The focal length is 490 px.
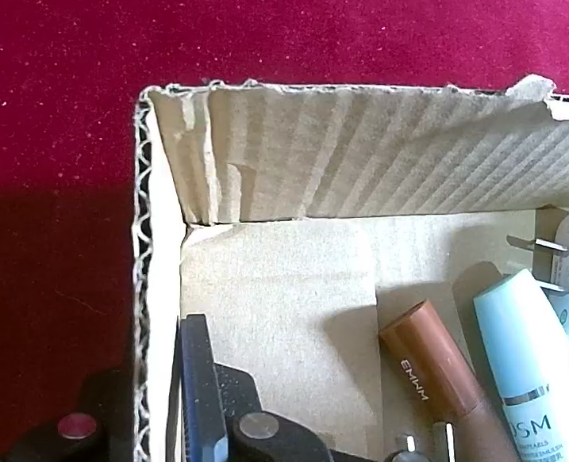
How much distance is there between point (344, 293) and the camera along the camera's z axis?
13.9 cm

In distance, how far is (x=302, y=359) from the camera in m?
0.131

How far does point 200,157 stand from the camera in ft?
0.331

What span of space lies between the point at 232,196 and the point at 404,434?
0.082 m

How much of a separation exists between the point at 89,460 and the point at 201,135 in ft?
0.208

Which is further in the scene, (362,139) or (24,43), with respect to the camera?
(24,43)

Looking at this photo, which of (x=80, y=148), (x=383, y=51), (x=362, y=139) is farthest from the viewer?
(x=383, y=51)

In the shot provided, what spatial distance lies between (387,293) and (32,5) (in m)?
0.173

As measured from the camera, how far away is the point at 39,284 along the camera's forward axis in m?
0.130

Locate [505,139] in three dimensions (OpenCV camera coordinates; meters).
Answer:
(0.053, -0.020, 0.105)

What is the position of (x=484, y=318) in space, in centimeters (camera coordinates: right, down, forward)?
(5.8, 2.5, 13.1)

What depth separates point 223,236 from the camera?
139 millimetres

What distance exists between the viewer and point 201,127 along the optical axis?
91 mm

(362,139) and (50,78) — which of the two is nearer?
(362,139)

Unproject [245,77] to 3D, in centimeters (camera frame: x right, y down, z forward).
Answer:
(-1.2, -5.3, 16.2)

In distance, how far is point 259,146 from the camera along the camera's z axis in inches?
3.91

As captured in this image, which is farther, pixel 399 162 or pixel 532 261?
pixel 532 261

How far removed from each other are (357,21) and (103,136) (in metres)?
0.106

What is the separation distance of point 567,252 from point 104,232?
146 millimetres

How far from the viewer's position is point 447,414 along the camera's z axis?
121 millimetres

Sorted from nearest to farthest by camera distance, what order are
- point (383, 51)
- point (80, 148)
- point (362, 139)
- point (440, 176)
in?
point (362, 139), point (440, 176), point (80, 148), point (383, 51)

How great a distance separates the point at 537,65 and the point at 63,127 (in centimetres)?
19.3

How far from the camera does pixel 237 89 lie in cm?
8.1
